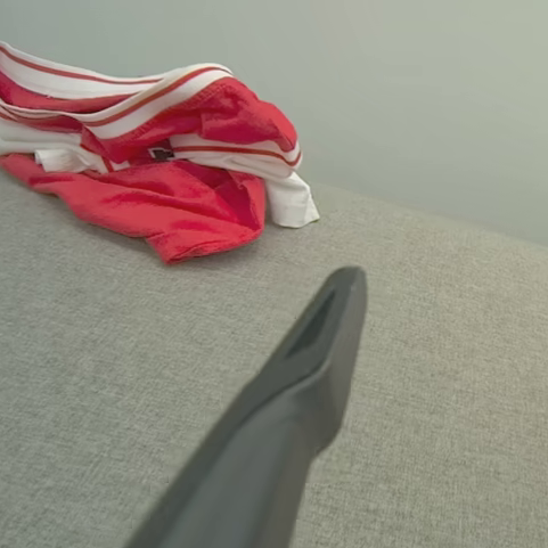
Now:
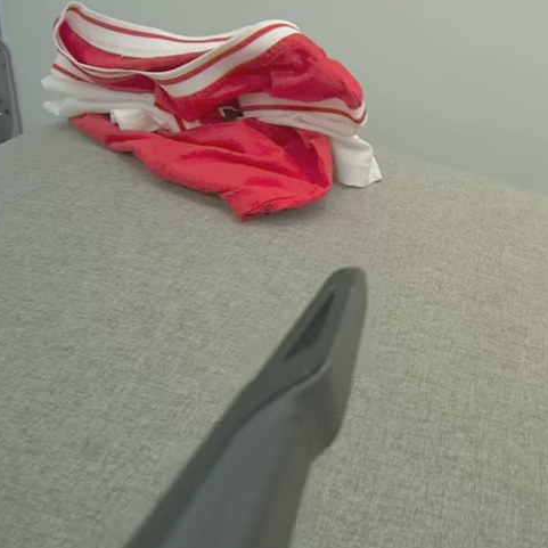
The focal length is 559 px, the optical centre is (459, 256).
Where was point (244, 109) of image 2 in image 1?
[175, 150]
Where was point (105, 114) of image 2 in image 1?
[29, 154]
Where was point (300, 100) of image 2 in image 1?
[232, 142]
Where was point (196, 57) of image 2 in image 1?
[124, 99]
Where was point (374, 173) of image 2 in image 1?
[310, 213]
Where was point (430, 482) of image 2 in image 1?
[349, 537]
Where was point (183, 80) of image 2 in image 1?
[111, 122]
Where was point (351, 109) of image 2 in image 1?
[284, 152]
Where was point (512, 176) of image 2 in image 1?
[459, 209]
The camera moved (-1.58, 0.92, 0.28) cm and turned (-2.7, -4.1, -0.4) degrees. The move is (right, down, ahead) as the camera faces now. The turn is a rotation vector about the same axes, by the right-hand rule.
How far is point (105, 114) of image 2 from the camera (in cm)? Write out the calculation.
Same point in image 1: (29, 154)
Lens distortion: too large to triangulate
Estimated depth ≈ 35.9 cm
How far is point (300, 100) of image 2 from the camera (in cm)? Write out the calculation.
Same point in image 1: (232, 142)
Lens distortion: small
With the camera's turn undone = (232, 142) rotated by (2.7, 4.1, 0.4) degrees = (276, 116)
Disparity in x = 276 - 300 = -24 px
Pixels from centre = 276 - 459 = -183 px
Depth = (focal length · move right - pixels from centre · move ahead) / disparity = (559 · (-1.58) - (-183) · 0.28) / (-24) = (-883.22 - (-51.24)) / (-24) = -831.98 / (-24) = 34.7 cm
